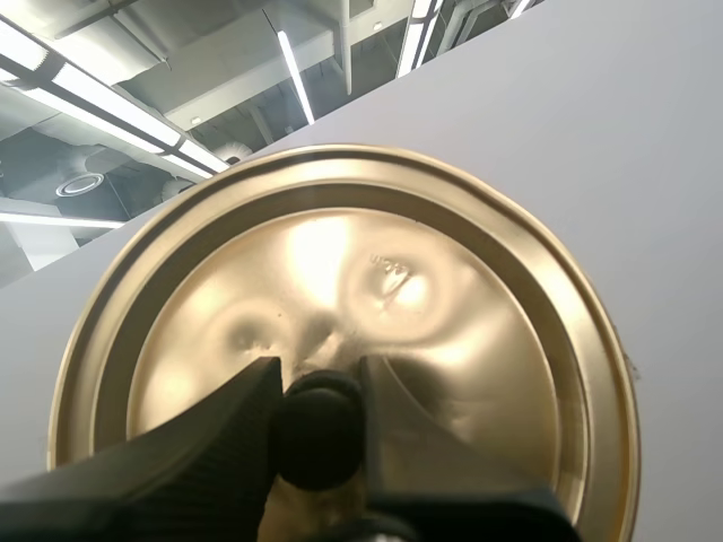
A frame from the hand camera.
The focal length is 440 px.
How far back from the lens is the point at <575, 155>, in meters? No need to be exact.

0.34 meters.

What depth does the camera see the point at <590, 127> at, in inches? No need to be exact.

14 inches.

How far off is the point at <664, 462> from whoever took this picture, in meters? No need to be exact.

0.28 meters.

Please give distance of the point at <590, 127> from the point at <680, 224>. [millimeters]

100 millimeters.

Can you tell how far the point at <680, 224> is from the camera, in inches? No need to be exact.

13 inches.

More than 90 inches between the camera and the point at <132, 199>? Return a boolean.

False

